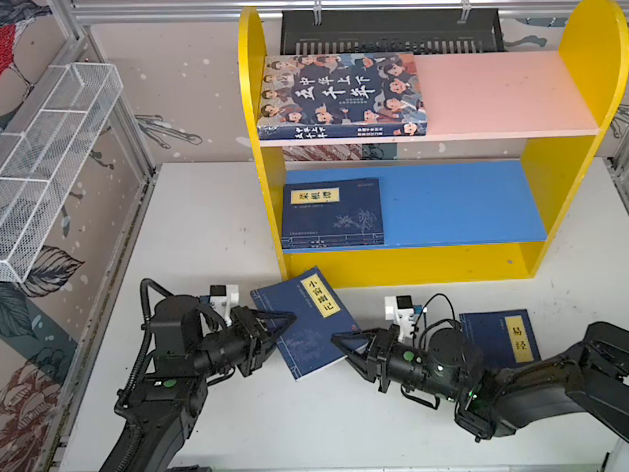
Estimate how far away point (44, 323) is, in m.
0.887
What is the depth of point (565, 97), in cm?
76.9
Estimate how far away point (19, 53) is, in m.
0.830
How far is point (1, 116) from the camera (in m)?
0.800
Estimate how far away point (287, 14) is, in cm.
92.2
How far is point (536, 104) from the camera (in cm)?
75.4
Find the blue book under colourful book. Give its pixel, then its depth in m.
(324, 214), 0.928 m
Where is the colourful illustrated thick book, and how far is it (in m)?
(306, 95), 0.723 m
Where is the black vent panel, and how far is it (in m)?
(337, 32), 0.955 m
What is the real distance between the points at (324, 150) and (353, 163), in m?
0.079
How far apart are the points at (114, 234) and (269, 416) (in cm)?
57.8
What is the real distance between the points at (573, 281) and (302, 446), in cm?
62.0
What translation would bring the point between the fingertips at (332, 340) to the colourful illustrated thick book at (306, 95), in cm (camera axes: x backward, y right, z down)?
5.8, -3.5, -37.0
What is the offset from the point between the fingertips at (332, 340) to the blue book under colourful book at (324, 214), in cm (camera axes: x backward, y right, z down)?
-14.8, -2.2, -19.6
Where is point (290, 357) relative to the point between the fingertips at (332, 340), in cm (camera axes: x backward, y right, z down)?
2.8, -6.2, 1.8
